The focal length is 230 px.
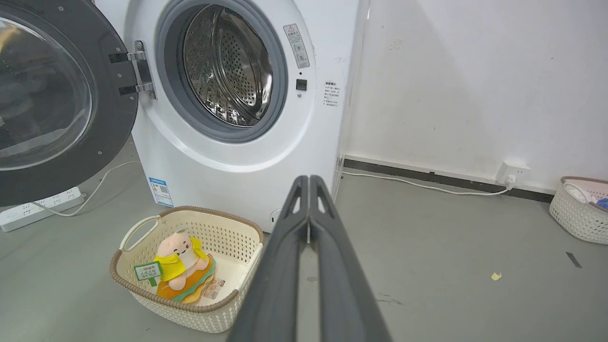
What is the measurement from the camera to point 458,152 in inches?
38.22

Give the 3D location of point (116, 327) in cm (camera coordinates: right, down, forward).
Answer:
(-41.9, 35.7, 49.8)

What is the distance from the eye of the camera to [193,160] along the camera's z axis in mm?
659

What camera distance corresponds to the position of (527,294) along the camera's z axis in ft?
1.99

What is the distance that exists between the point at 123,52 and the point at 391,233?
90.6cm

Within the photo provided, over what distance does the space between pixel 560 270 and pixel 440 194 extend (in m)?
0.43

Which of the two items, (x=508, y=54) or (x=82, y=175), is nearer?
(x=82, y=175)

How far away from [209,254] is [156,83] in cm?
46.6

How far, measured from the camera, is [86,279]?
1.938 ft

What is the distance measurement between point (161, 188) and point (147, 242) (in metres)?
0.24

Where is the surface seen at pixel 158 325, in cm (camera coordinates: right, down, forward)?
(-32.5, 35.5, 51.0)

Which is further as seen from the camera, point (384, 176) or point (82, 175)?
point (384, 176)

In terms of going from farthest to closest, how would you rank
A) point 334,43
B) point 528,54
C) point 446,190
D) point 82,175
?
point 446,190 > point 528,54 > point 82,175 > point 334,43

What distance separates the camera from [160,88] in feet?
1.95

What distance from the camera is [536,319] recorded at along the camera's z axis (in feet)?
1.80

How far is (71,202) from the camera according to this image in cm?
82.2

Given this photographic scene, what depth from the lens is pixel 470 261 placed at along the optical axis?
700mm
